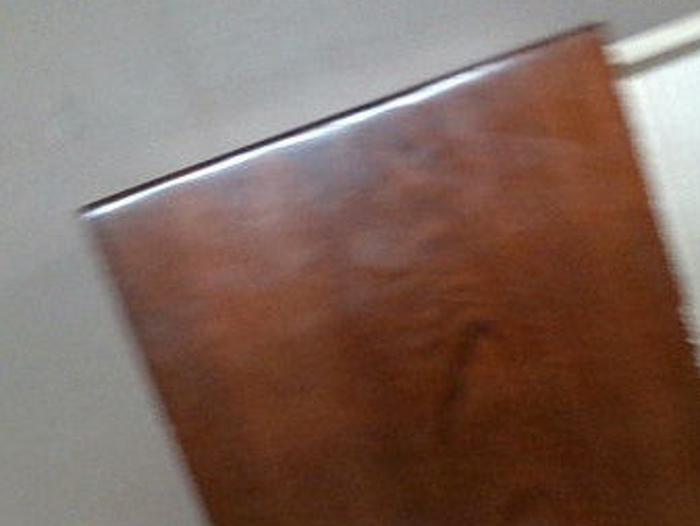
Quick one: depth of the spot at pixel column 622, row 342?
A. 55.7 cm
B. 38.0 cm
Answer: B
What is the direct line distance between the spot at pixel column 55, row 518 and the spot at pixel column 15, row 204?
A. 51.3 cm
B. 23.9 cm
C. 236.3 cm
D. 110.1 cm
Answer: B
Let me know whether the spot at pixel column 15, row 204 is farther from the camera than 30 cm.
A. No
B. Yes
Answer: B
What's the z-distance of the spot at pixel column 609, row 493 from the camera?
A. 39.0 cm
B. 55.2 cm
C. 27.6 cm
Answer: A
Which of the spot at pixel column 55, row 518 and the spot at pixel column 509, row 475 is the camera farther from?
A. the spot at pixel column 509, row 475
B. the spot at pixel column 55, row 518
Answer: B
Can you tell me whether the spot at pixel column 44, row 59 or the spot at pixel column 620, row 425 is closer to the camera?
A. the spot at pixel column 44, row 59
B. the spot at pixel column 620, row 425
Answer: B
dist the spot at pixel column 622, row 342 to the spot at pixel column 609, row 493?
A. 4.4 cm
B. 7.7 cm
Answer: B
